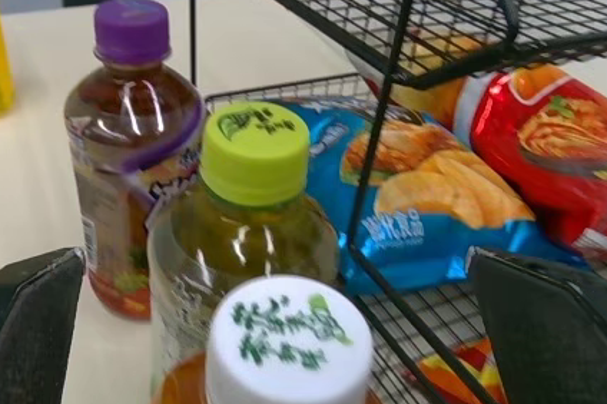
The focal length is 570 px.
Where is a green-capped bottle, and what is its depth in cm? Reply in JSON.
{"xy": [248, 224], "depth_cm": 16.2}
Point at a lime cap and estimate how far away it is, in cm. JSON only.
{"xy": [254, 142], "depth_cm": 15.3}
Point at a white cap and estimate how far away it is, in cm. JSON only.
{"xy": [289, 357], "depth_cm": 8.9}
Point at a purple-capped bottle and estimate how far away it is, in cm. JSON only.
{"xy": [133, 113], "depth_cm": 23.0}
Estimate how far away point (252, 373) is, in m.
0.088
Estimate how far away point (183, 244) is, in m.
0.170
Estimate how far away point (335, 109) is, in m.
0.306
